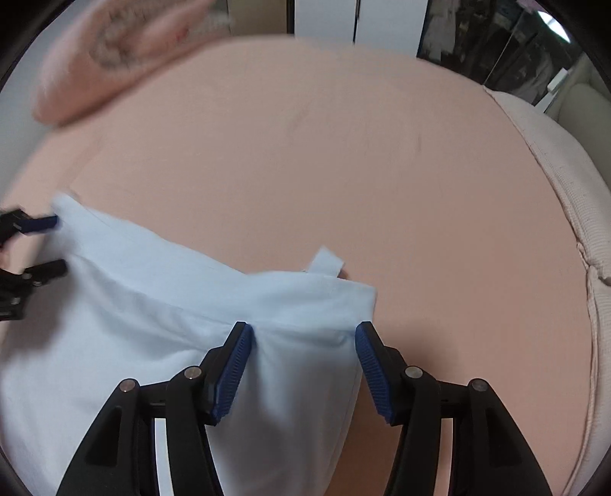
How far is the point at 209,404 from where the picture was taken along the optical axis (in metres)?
0.060

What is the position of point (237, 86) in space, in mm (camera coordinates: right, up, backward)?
(-73, 190, -187)

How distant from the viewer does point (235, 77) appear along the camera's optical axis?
0.666 ft

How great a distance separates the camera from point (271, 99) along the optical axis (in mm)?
171

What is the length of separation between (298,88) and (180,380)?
245 millimetres

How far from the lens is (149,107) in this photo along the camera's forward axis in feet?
0.604

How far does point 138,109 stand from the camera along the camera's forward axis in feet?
0.614

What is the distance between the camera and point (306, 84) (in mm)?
187

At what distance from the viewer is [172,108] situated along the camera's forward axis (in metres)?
0.174

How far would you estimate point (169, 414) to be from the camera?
0.163ft

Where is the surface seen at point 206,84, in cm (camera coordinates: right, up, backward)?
(-11.9, 21.7, -19.8)

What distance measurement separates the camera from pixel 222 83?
0.638 feet

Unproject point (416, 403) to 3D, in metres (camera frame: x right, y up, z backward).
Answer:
(0.033, -0.042, -0.057)
